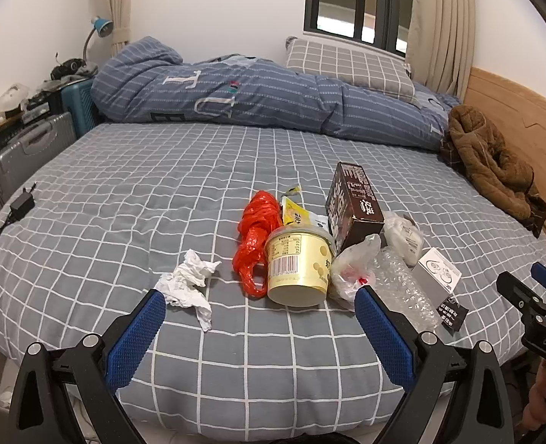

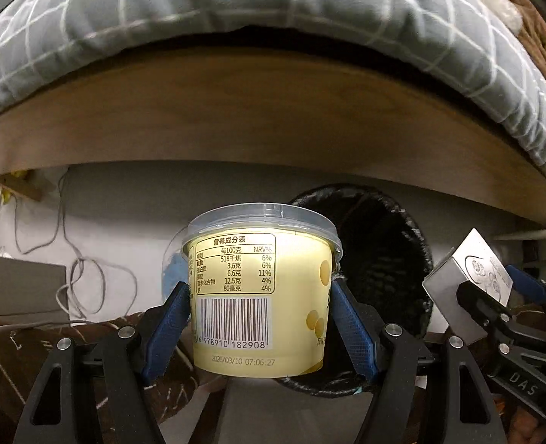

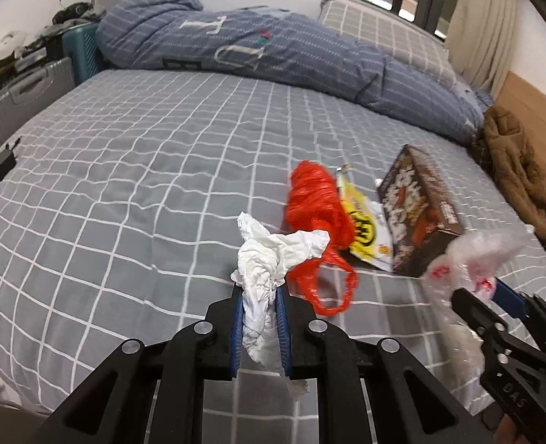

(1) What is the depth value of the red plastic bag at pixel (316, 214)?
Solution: approx. 20.8 cm
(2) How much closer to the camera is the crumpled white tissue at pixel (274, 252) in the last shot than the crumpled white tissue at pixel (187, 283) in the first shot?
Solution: 13.7 cm
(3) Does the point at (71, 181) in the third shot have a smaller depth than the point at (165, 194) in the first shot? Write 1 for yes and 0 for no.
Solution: 1
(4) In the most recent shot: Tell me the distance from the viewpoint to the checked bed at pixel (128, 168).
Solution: approx. 27.0 cm
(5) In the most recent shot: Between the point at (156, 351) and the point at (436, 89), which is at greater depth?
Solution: the point at (436, 89)
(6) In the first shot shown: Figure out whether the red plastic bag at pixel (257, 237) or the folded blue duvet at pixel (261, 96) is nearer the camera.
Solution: the red plastic bag
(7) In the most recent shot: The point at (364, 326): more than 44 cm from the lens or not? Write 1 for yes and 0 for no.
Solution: 0
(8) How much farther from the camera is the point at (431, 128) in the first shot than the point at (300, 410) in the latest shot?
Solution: 68.8 cm
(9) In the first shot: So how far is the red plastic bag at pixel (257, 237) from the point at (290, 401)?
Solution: approx. 19.0 cm
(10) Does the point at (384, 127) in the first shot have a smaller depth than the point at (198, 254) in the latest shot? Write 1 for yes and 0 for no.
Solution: 0
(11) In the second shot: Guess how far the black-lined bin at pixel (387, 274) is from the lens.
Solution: approx. 37.4 cm
